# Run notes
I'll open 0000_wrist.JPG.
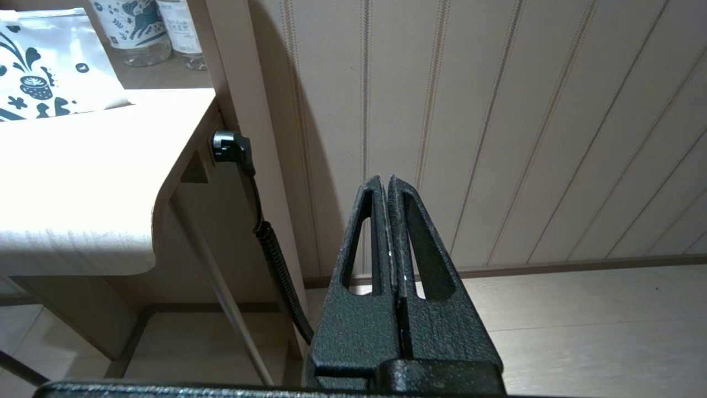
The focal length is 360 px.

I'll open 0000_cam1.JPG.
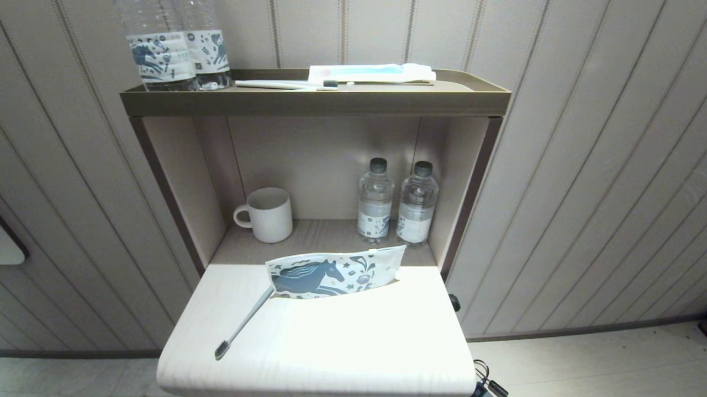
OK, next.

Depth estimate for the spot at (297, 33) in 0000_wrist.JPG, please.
The depth is 46 centimetres.
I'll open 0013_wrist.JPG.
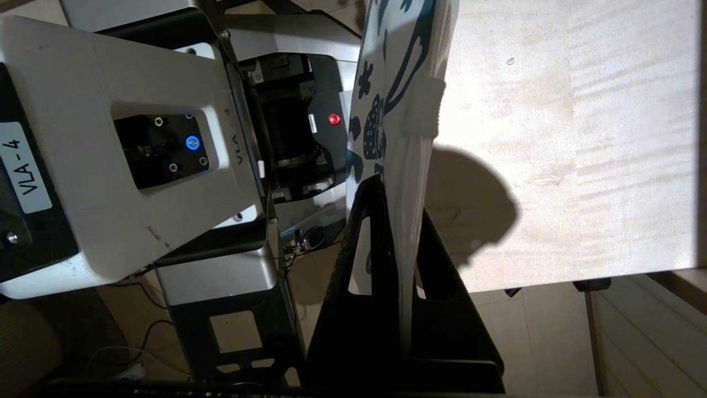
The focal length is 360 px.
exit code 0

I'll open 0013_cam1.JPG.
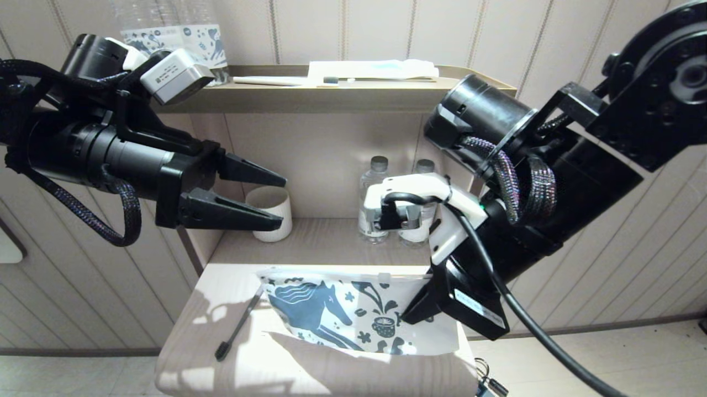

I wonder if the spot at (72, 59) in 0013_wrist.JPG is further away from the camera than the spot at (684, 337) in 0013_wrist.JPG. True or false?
False.
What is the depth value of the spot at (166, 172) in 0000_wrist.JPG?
Estimated at 31 centimetres.
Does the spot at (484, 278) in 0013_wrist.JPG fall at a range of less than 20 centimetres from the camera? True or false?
False.
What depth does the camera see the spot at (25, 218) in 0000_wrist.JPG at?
28 centimetres.
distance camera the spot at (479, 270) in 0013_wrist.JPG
Estimated at 29 centimetres.
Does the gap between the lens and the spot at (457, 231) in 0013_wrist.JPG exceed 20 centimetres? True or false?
True.
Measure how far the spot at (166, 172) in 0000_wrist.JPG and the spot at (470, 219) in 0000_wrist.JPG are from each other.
Roughly 59 centimetres.
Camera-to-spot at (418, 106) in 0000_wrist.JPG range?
Looks like 54 centimetres.
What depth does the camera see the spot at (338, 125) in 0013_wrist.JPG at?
That's 80 centimetres.
